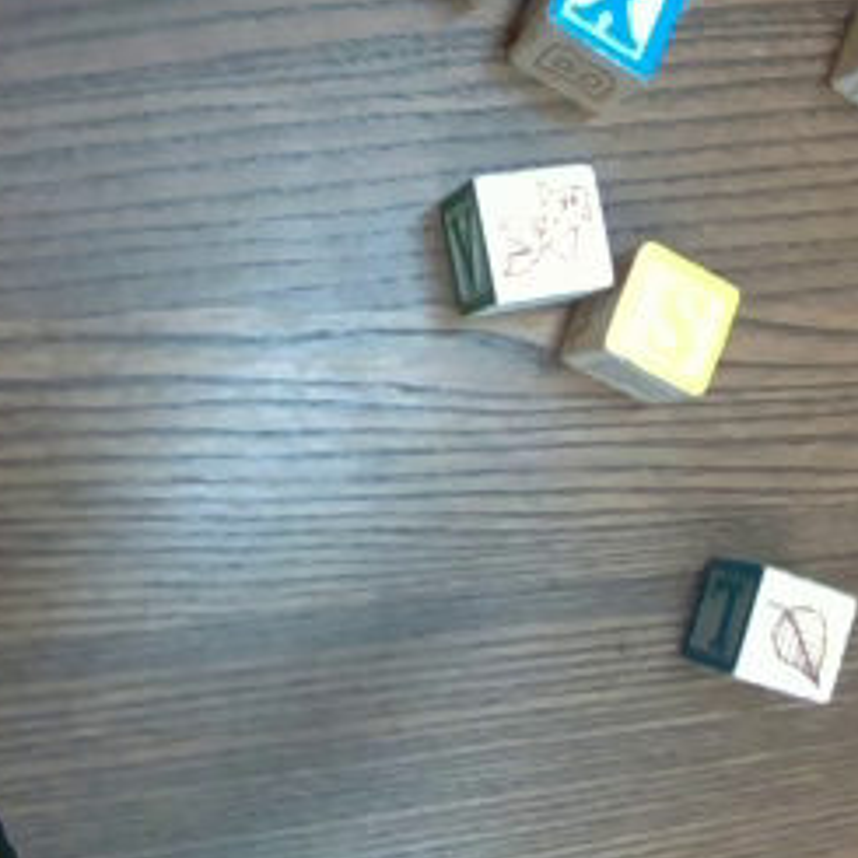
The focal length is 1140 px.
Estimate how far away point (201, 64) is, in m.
0.267
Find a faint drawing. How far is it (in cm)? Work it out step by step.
Pixel: (541, 239)
Edge pixels: (503, 233), (589, 220)
Apparent size = √((589 - 503)² + (233 - 220)²) = 87 px
Real size ≈ 2.1 cm
Depth = focal length × real size / apparent size = 1140 × 2.1 / 87 = 27.5 cm
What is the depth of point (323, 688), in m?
0.278
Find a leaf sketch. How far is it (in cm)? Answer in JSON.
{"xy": [796, 632], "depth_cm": 29.4}
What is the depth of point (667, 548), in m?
0.314
